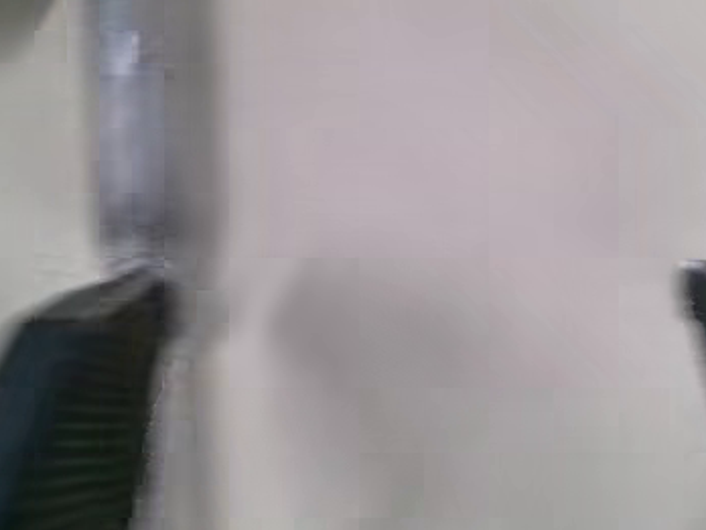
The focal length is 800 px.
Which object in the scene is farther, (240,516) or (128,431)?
(240,516)

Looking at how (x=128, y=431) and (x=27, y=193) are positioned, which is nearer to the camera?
(x=128, y=431)

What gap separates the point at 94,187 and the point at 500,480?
0.248 feet

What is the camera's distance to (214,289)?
4.84 inches

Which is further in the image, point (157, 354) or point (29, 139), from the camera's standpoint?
point (29, 139)

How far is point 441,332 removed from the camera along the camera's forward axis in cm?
11.9

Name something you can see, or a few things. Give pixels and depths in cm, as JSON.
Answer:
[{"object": "screwdriver", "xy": [126, 43], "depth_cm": 12.4}]

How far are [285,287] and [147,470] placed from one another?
35 mm

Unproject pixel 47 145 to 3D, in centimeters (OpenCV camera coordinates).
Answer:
(-4.8, -1.9, 12.5)

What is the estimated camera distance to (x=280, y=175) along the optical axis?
12.3 cm

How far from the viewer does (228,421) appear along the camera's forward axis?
0.12m

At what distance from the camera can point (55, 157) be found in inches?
4.91

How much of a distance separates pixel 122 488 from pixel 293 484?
0.04m

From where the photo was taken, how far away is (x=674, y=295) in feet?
0.36

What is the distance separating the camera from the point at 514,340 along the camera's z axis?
0.12 m

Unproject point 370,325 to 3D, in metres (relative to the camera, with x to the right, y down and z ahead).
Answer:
(0.003, 0.009, 0.121)

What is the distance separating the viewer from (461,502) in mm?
117

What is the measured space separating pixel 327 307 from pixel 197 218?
0.96 inches
